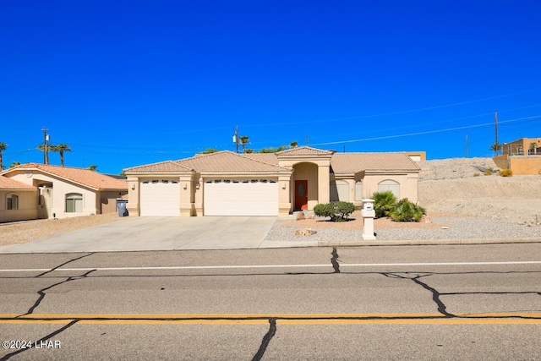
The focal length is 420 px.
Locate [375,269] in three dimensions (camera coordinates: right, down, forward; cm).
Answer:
(248, 209, 1001)

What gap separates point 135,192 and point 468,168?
60887mm

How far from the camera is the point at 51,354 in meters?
5.06

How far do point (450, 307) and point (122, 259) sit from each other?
9112 mm

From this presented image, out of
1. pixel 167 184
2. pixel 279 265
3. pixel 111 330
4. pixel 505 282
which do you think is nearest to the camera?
pixel 111 330

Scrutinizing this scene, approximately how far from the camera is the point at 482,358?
468 centimetres

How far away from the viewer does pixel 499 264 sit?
10336 millimetres

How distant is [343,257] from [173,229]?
10.7 m

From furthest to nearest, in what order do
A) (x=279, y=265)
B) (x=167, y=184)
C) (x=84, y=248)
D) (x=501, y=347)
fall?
(x=167, y=184) > (x=84, y=248) > (x=279, y=265) > (x=501, y=347)

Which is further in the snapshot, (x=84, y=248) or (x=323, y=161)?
(x=323, y=161)

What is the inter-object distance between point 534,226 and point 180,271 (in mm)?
15323

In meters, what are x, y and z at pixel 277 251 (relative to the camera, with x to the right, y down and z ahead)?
(0.22, 2.19, 13.08)

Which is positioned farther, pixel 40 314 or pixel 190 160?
pixel 190 160

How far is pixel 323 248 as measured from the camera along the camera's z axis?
13.5 m

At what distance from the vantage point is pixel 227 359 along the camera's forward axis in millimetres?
4812

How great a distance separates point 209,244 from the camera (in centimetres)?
1486

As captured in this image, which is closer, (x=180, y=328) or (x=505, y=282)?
(x=180, y=328)

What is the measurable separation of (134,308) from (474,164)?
79.4 meters

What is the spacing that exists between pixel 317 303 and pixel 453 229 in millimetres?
12206

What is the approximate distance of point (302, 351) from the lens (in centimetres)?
503

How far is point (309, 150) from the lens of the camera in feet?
98.1

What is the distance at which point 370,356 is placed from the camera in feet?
15.8

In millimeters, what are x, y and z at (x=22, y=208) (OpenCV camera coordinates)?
(-18254, 2052, 31250)
